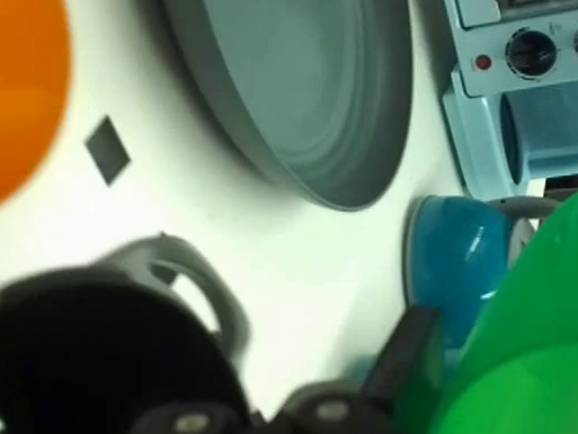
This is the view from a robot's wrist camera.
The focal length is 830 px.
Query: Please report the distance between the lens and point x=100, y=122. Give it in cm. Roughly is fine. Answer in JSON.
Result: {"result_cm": 31}
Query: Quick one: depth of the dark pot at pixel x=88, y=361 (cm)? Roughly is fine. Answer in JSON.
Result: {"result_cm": 21}
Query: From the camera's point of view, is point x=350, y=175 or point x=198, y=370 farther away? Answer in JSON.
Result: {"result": "point x=350, y=175"}
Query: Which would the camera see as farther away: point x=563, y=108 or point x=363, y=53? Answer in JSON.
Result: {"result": "point x=563, y=108"}
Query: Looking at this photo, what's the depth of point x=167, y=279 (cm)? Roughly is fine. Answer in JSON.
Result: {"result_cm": 20}
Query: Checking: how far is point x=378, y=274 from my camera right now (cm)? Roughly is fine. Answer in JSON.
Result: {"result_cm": 53}
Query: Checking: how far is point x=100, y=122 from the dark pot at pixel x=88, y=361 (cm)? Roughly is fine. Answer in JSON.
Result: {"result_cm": 13}
